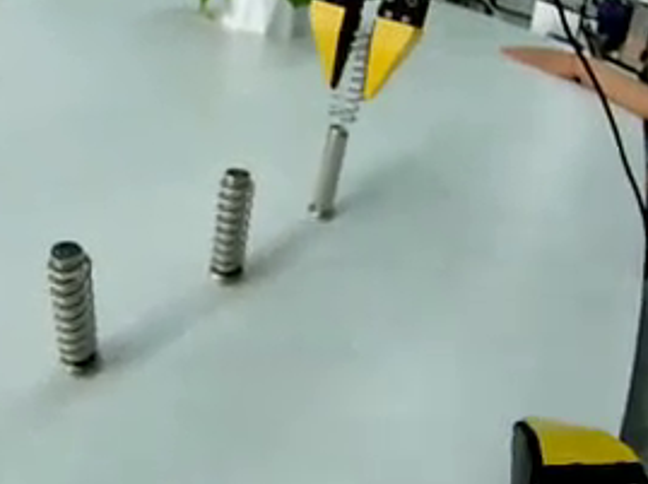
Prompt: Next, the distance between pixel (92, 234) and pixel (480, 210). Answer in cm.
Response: about 26 cm

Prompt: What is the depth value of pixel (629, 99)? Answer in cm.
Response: about 81 cm

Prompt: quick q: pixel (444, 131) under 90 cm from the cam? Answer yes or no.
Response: yes

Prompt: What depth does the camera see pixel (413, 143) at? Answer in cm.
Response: about 44 cm

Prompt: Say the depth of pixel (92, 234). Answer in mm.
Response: about 252 mm

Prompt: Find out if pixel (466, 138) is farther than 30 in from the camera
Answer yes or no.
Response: no

